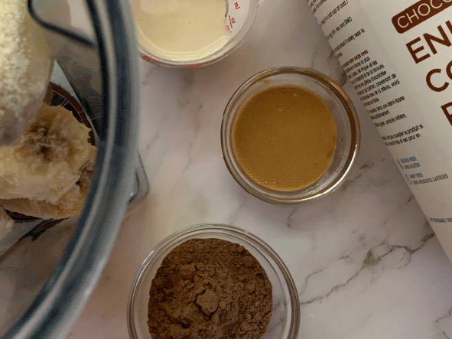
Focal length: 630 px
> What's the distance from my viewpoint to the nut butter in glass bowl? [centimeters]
Roughly 27.6 centimeters from the viewpoint.
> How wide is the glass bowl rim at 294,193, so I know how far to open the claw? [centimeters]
6.1 centimeters, roughly.
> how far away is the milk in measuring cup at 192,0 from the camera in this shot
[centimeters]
I'd estimate 27.8 centimeters.
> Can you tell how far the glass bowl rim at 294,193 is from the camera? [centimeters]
The camera is 27.3 centimeters from the glass bowl rim at 294,193.
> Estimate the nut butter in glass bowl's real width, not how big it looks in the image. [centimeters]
Close to 6.1 centimeters.
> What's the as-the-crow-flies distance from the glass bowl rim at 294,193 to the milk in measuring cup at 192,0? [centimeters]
That's roughly 9.7 centimeters.
